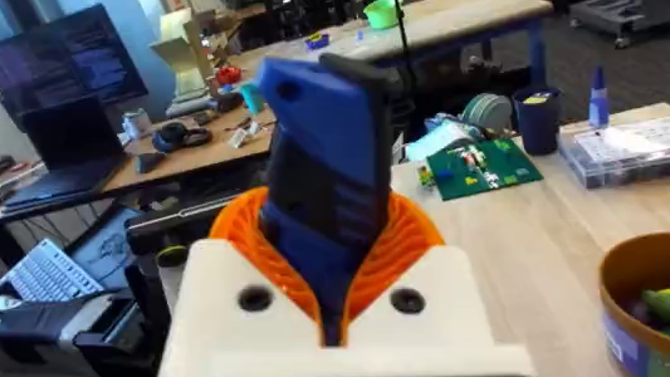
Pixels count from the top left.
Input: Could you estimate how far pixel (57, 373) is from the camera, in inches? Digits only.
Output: 17
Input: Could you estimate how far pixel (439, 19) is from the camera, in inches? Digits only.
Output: 92
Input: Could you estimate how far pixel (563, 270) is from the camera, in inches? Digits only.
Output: 23
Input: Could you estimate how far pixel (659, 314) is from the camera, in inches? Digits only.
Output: 16
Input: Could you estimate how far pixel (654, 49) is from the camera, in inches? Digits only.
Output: 122
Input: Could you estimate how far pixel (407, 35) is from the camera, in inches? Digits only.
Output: 86
